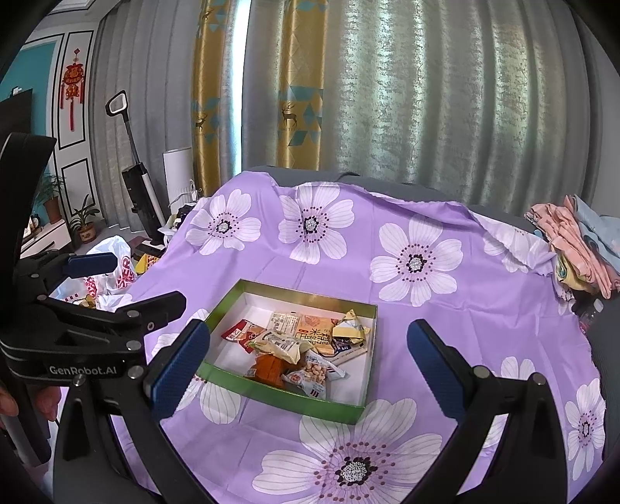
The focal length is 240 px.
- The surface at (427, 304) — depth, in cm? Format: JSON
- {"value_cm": 47.5}
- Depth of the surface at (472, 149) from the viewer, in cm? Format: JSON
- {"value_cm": 74.1}
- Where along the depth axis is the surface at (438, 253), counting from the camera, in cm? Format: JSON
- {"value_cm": 52.9}
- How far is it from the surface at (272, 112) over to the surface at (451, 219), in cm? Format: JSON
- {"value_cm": 90.7}
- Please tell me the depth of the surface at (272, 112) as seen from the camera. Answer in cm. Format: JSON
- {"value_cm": 96.8}
